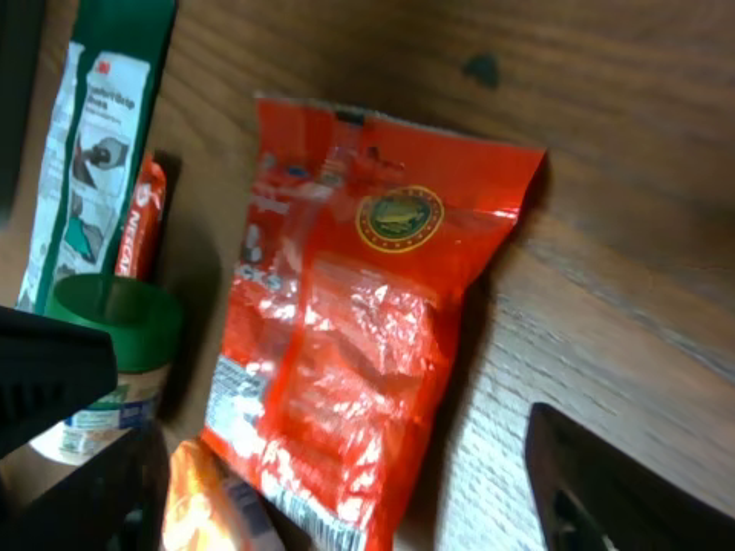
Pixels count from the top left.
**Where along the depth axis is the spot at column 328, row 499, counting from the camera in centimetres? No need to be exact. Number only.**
17

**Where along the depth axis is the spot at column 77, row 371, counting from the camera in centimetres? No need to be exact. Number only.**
14

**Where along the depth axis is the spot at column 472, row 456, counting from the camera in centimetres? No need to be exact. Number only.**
17

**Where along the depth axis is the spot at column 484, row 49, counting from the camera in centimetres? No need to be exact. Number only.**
17

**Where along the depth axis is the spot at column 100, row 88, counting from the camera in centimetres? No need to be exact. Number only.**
31

